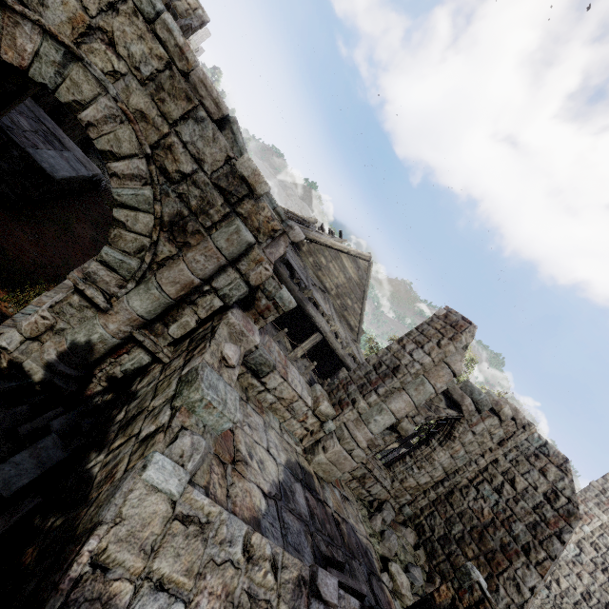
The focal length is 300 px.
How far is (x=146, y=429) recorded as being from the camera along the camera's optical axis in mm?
3592

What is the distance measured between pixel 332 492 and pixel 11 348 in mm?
7346

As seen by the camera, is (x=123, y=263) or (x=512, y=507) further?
(x=512, y=507)

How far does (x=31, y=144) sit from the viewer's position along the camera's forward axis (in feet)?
23.7

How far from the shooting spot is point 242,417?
5910mm

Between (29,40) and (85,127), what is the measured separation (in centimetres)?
88

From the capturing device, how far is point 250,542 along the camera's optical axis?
2.30m

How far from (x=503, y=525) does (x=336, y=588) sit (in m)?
9.34

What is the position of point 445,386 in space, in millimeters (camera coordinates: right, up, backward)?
(3825, -2228, -8242)

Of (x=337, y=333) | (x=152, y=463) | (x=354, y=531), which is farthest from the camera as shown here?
(x=337, y=333)

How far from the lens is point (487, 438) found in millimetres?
10094

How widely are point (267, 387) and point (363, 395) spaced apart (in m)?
2.57

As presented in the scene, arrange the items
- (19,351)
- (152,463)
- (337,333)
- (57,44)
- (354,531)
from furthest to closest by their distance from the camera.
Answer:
(337,333) > (354,531) > (19,351) > (57,44) > (152,463)

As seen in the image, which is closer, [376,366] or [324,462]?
[324,462]

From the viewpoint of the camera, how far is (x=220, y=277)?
15.8 ft

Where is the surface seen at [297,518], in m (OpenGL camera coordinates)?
(-0.13, -3.77, -5.37)

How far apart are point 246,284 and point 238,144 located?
80.8 inches

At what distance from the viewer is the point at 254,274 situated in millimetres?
4840

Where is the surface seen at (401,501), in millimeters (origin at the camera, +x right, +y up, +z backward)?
(3291, -6728, -10375)

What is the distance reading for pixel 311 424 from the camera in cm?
796

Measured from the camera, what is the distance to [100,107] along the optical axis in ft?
12.0

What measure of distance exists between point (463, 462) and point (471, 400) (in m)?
2.70

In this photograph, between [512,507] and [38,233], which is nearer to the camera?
[38,233]
